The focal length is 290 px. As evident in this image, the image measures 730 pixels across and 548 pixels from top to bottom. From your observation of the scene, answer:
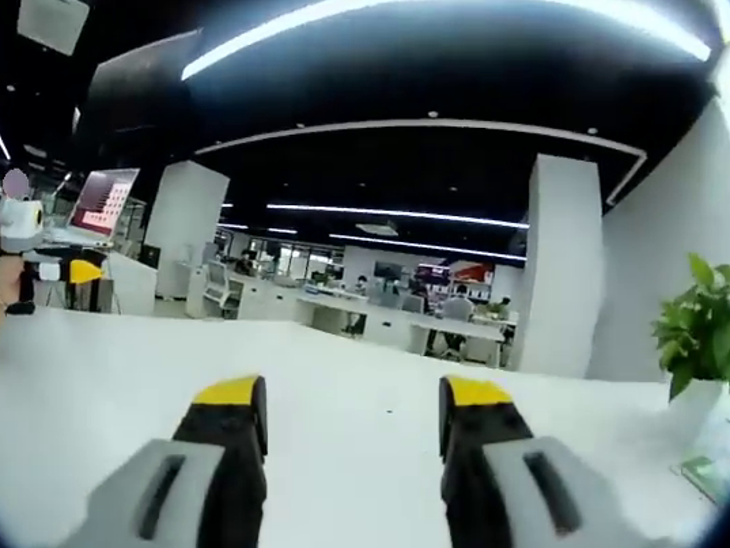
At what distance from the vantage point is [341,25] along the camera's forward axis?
4.626ft

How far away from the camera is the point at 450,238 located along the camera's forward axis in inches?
172.48

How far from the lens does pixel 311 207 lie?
431.2 centimetres

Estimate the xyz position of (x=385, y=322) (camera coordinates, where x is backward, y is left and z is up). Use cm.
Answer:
(-238.0, -17.1, -41.0)

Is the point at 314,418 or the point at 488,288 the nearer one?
the point at 314,418

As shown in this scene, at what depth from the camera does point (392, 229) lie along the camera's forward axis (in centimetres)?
432.3

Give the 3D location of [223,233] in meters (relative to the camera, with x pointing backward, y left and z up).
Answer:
(-4.584, 2.480, 0.697)

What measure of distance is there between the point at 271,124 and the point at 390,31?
1931 millimetres

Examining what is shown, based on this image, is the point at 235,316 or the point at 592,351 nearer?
the point at 592,351

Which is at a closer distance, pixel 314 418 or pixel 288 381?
pixel 314 418

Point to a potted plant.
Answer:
[708, 333]

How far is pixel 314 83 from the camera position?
2.097 meters

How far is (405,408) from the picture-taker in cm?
49.6

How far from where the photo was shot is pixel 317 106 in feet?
7.990

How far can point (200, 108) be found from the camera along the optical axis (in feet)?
8.527

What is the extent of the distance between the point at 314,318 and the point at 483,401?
121.77 inches

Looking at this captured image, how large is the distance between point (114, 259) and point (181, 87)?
1962mm

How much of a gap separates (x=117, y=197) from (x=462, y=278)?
14.479ft
